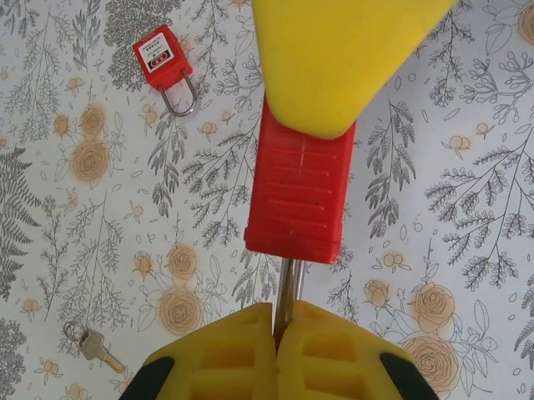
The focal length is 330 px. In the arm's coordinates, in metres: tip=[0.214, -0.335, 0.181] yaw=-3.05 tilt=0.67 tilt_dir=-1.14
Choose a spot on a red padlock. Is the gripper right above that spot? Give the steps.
Red padlock: pixel (295, 199)
Spot straight below the gripper: (329, 280)
Gap right in the picture ≈ 0.013 m (measured parallel to the ground, though from here the point appears left of the landing spot)
Gap up in the picture ≈ 0.030 m
Picture right, in the arm's axes = (cos(yaw), sin(yaw)) = (cos(-3.05), sin(-3.05)) = (-0.996, -0.091)
Picture up, in the arm's axes = (-sin(yaw), cos(yaw)) = (0.091, -0.996)
Move = gap right × picture right + gap up × picture up = 0.013 × (-0.996, -0.091) + 0.030 × (0.091, -0.996) = (-0.010, -0.031) m
Target = tip + move = (0.214, -0.335) + (-0.010, -0.031) = (0.204, -0.366) m
Distance to move = √((-0.010)² + (-0.031)²) = 0.033 m
Lined up (within 0.02 m)? 0.033 ≥ 0.02, so no
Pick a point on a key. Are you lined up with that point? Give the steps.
Key: pixel (93, 344)
Spot straight below the gripper: (329, 280)
Gap right in the picture ≈ -0.214 m
Gap up in the picture ≈ -0.058 m
Picture right, in the arm's axes = (cos(yaw), sin(yaw)) = (cos(-3.05), sin(-3.05)) = (-0.996, -0.091)
Picture up, in the arm's axes = (-sin(yaw), cos(yaw)) = (0.091, -0.996)
Move = gap right × picture right + gap up × picture up = -0.214 × (-0.996, -0.091) + (-0.058) × (0.091, -0.996) = (0.208, 0.077) m
Target = tip + move = (0.214, -0.335) + (0.208, 0.077) = (0.422, -0.258) m
Distance to move = √(0.208² + 0.077²) = 0.222 m
Lined up (within 0.02 m)? 0.222 ≥ 0.02, so no
